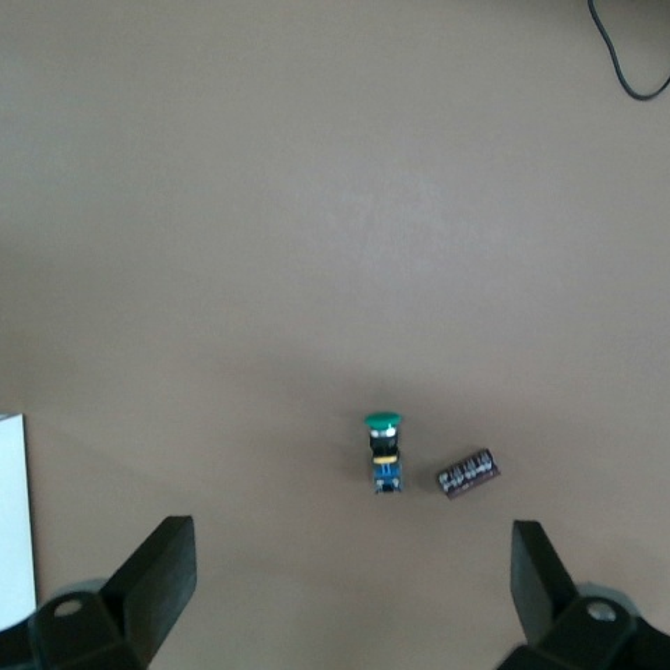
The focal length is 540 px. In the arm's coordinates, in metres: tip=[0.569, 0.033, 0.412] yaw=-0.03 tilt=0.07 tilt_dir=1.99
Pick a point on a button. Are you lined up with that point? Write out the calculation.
Button: at (383, 454)
Going straight down, the gripper lands at: (392, 371)
Gap right in the image ≈ -0.010 m
Gap up in the image ≈ -0.081 m
Image right, in the arm's axes = (cos(yaw), sin(yaw)) = (cos(-0.03), sin(-0.03)) = (1.000, -0.030)
Image up, in the arm's axes = (-sin(yaw), cos(yaw)) = (0.030, 1.000)
Move = gap right × image right + gap up × image up = -0.010 × (1.000, -0.030) + (-0.081) × (0.030, 1.000) = (-0.012, -0.081) m
Goal = tip + move = (0.569, 0.033) + (-0.012, -0.081) = (0.557, -0.048) m
Distance to move = √((-0.012)² + (-0.081)²) = 0.082 m
Lined up (within 0.02 m)? 0.082 ≥ 0.02, so no
